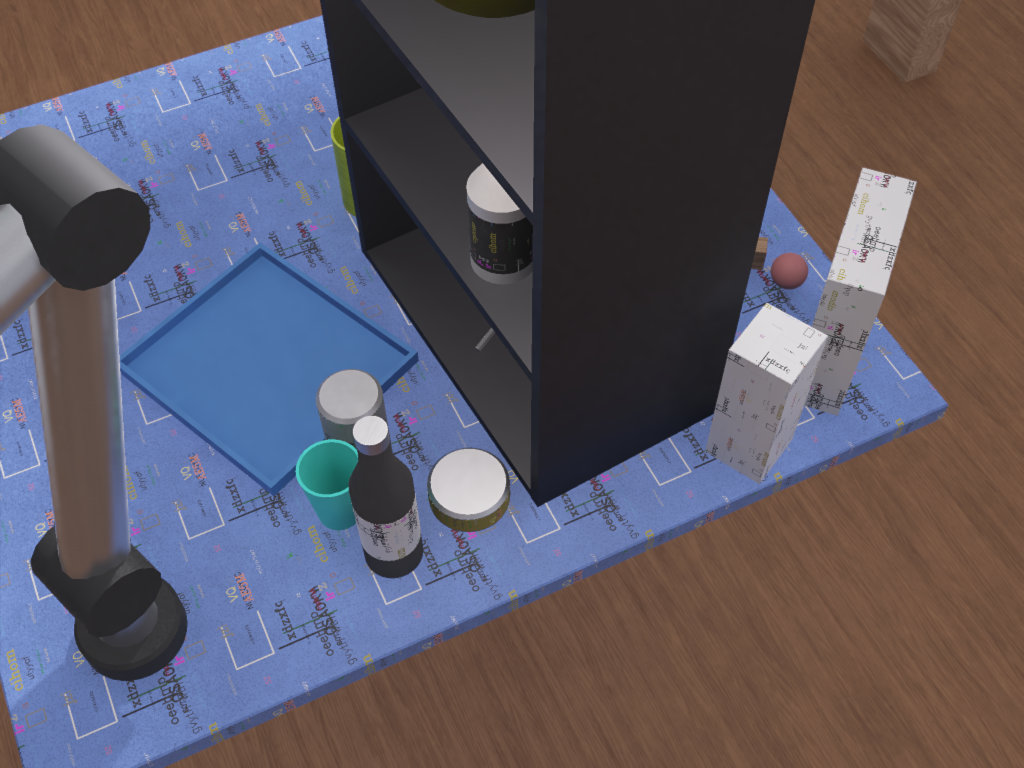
Measured from the camera, the cup located at (329,477) is 4ft away.
Straight-line distance, the cup located at (329,477) to point (893,286): 5ft.
The straight-line distance between point (1003,110) and the can located at (468,489) is 6ft.
Of the two, the can located at (468,489) and point (941,676), the one nearest the camera is the can located at (468,489).
A string stretched from the bottle located at (497,231) to the box located at (857,282) would measure 1ft.
The distance between the camera and the bottle located at (497,231) comes out to 4ft.
